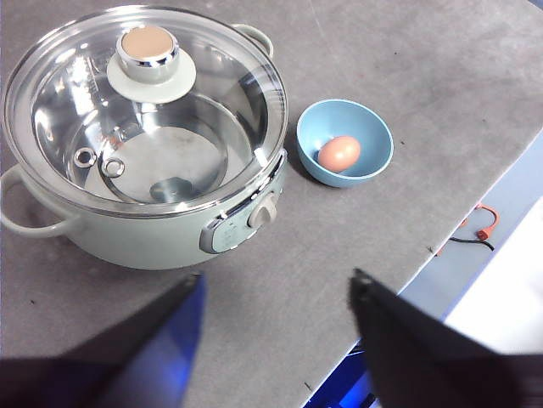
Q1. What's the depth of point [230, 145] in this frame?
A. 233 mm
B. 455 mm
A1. B

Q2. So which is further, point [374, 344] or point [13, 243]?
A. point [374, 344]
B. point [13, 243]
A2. B

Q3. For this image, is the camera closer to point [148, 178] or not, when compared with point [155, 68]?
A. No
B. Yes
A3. A

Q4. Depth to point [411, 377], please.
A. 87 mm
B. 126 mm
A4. A

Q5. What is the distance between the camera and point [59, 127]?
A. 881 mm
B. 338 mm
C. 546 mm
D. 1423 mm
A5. B

